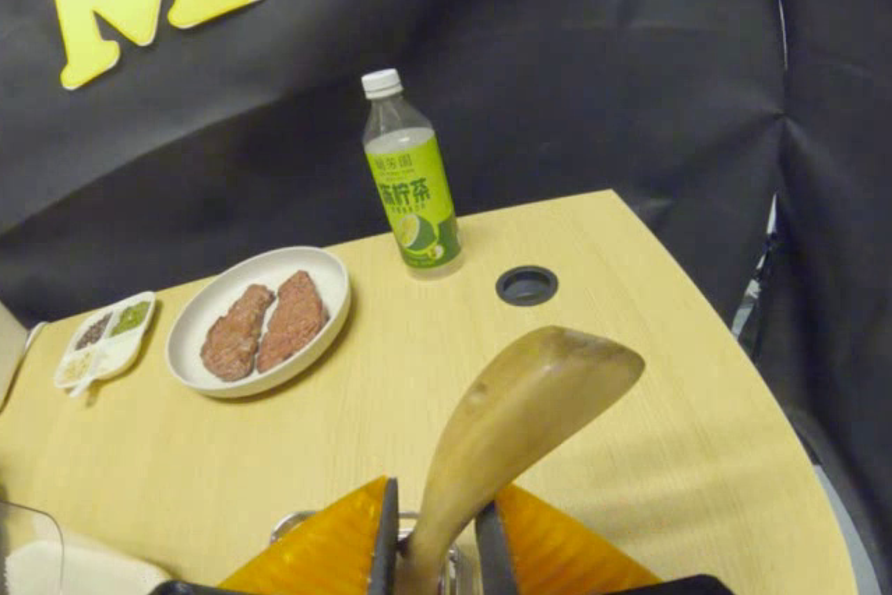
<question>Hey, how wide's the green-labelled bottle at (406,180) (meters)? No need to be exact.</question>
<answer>It's about 0.06 m across.</answer>
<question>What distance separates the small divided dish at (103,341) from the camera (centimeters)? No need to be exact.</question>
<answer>47 cm from the camera.</answer>
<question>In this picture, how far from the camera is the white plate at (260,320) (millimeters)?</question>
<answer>Somewhere near 434 mm.</answer>
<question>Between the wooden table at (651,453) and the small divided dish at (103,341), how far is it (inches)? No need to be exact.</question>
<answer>Around 24 in.</answer>
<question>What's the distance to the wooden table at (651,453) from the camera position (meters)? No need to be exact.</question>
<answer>Close to 0.24 m.</answer>
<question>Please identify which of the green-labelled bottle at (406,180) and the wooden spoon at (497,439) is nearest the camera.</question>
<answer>The wooden spoon is closest.</answer>
